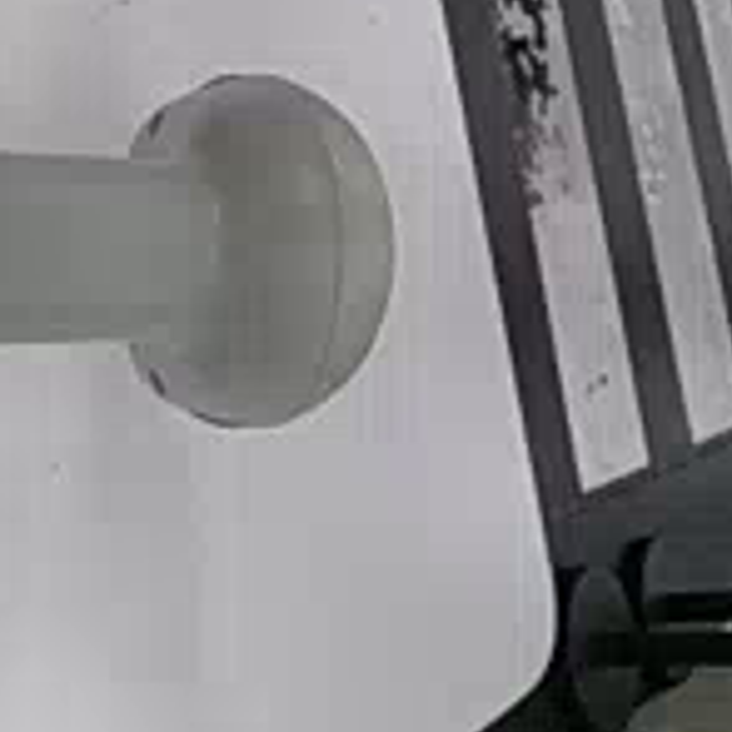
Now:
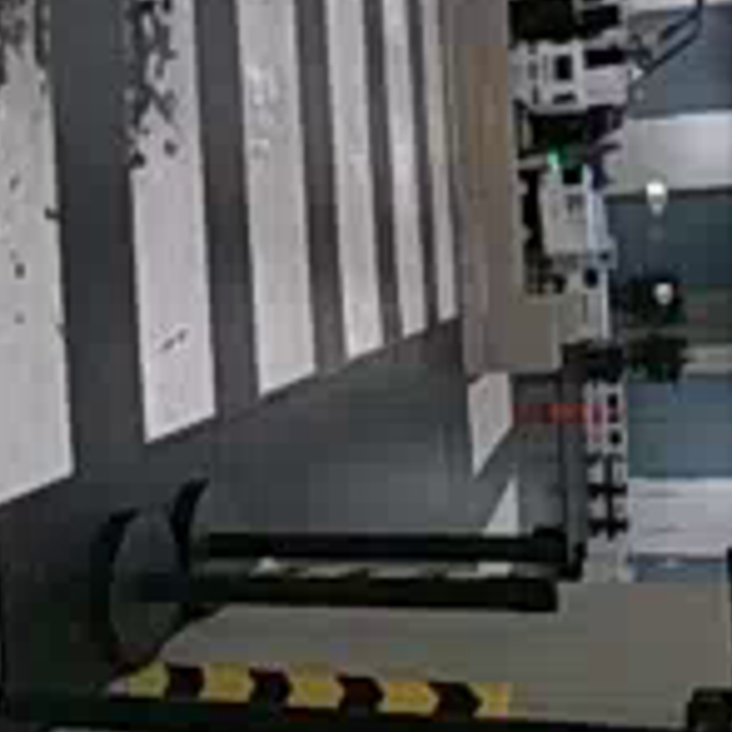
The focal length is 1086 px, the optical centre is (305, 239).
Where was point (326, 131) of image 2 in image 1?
[721, 161]
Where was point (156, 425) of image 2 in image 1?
[591, 475]
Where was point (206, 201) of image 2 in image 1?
[609, 240]
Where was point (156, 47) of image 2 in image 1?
[536, 85]
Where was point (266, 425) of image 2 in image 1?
[705, 479]
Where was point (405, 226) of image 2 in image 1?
out of view
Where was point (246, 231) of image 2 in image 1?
[654, 269]
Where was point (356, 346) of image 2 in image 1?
out of view
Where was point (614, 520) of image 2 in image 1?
out of view
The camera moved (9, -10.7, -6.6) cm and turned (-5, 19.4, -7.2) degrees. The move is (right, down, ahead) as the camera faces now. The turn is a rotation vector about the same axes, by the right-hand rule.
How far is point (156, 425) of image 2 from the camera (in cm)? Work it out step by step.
In image 1: (591, 475)
Lens distortion: small
Without the rotation = (591, 475) rotated by (5, -19.4, 7.2) degrees = (191, 382)
Parallax in y = 382 - 425 = -43 px
Pixels from centre = 382 - 239 = 143 px
Depth = (focal length * move down - pixels from centre * move ahead) / parallax = (1086 * (-10.7) - 143 * (-6.6)) / (-43) = (-11620.2 - (-943.8)) / (-43) = -10676.4 / (-43) = 248.3 cm
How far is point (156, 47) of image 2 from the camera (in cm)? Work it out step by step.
In image 1: (536, 85)
Lens distortion: small
Without the rotation = (536, 85) rotated by (5, -19.4, 7.2) degrees = (189, -3)
Parallax in y = -3 - 47 = -50 px
Pixels from centre = -3 - 239 = -242 px
Depth = (focal length * move down - pixels from centre * move ahead) / parallax = (1086 * (-10.7) - (-242) * (-6.6)) / (-50) = (-11620.2 - 1597.2) / (-50) = -13217.4 / (-50) = 264.3 cm
